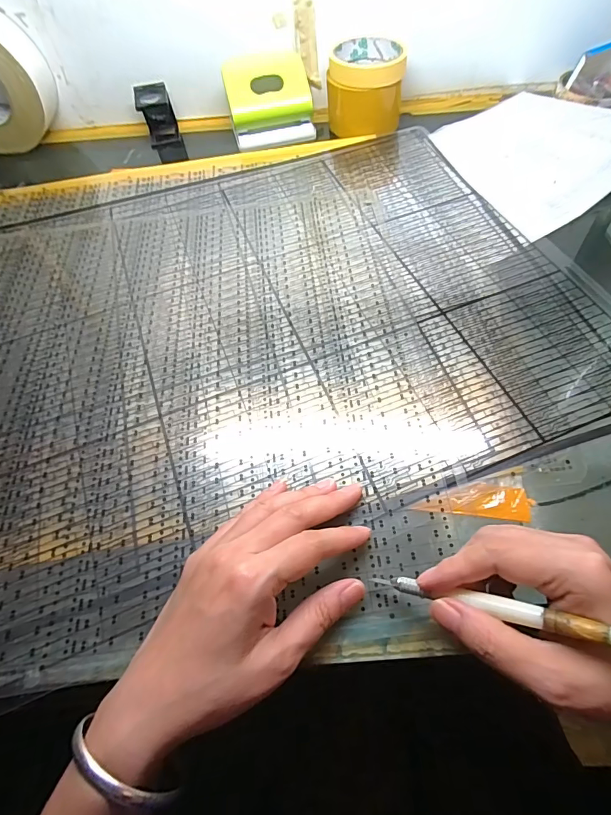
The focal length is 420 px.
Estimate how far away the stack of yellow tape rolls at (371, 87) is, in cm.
51.7
